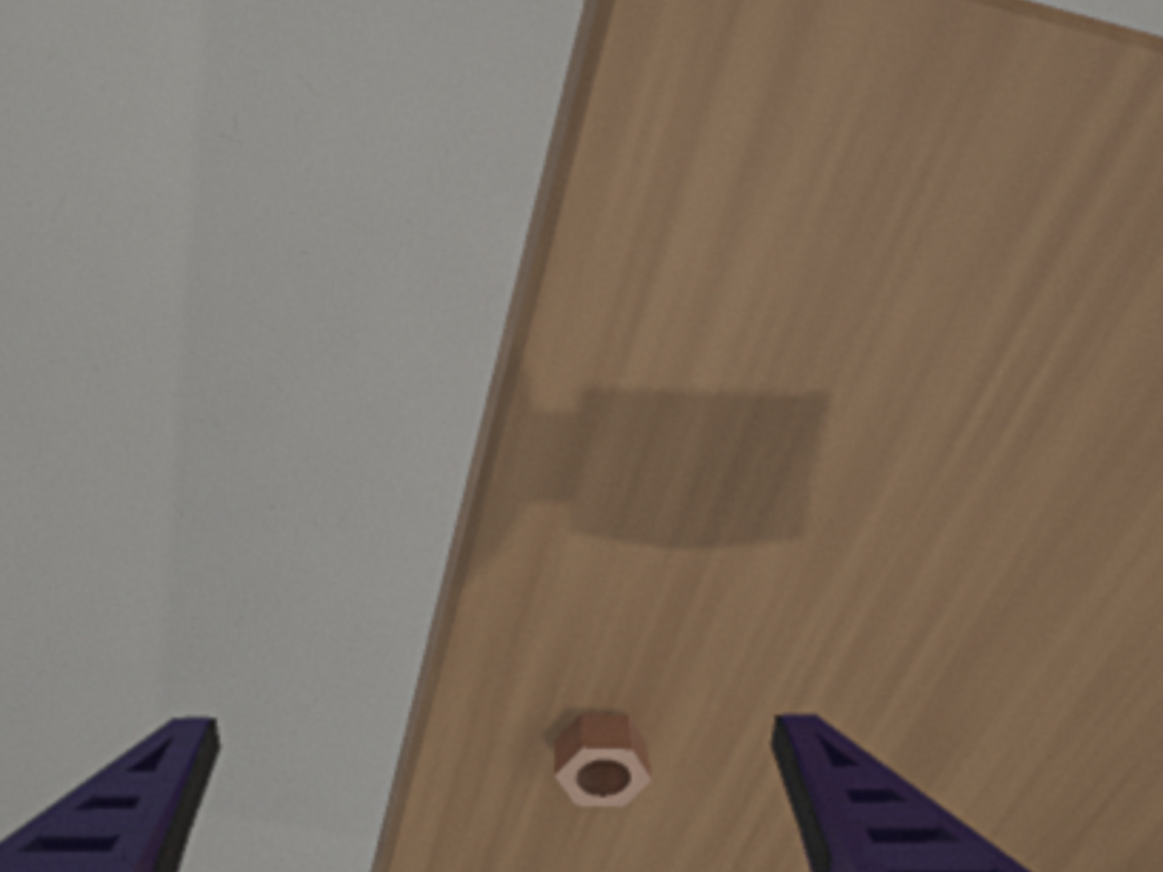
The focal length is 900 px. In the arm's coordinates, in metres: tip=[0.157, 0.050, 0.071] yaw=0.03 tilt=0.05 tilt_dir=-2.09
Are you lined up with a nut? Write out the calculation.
Nut: pixel (601, 776)
Spot straight below the gripper: (505, 561)
Offset right in the image ≈ 0.019 m
Offset up in the image ≈ -0.051 m
Image right, in the arm's axes = (cos(yaw), sin(yaw)) = (cos(0.03), sin(0.03)) = (1.000, 0.030)
Image up, in the arm's axes = (-sin(yaw), cos(yaw)) = (-0.030, 1.000)
Move = offset right · image right + offset up · image up = 0.019 · (1.000, 0.030) + (-0.051) · (-0.030, 1.000) = (0.021, -0.050) m
New position = tip + move = (0.157, 0.050) + (0.021, -0.050) = (0.178, 0.000) m
Length of the move = √(0.021² + (-0.050)²) = 0.054 m
Lined up (within 0.02 m)? 0.054 ≥ 0.02, so no
